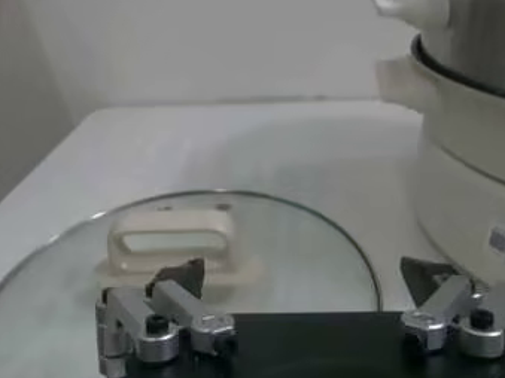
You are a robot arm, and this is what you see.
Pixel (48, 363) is 0.0cm above the table.
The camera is 25.5cm above the table.
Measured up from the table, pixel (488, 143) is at 11.4cm.
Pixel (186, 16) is 12.3cm above the table.
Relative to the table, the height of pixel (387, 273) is 0.0cm.
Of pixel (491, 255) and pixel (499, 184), pixel (491, 255) is lower.
